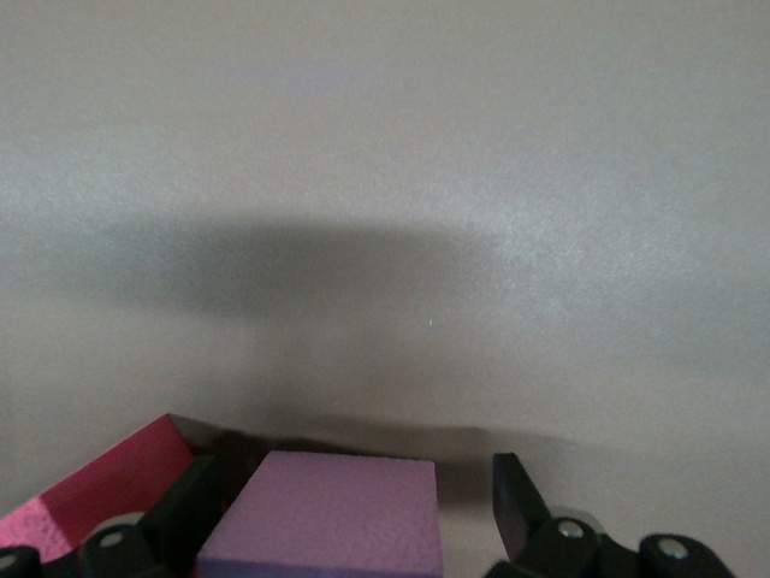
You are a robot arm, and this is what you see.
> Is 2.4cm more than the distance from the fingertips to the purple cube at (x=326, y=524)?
no
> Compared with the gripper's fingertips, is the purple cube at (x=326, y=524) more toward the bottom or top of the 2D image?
bottom
